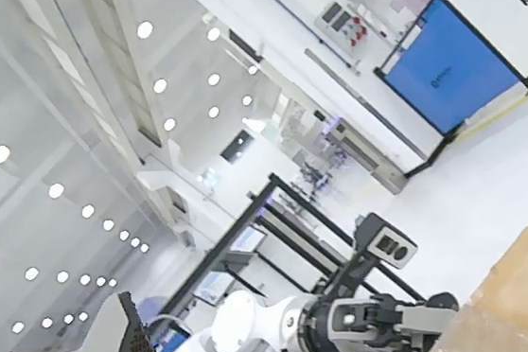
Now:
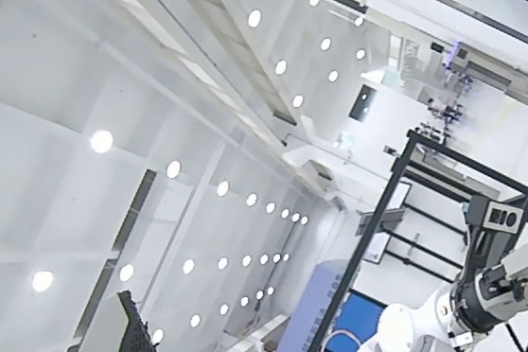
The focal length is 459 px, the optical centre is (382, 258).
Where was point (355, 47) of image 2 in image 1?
[242, 92]
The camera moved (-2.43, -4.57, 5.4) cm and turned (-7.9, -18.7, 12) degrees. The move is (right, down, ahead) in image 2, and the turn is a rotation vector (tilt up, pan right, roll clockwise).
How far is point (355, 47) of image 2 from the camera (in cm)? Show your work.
In image 1: (242, 92)
Lens distortion: small
Without the rotation = (242, 92) rotated by (7.9, 18.7, -12) degrees = (354, 46)
Shift in x = 354 - 355 = -1 px, too small to triangulate
Depth ≈ 551.1 cm
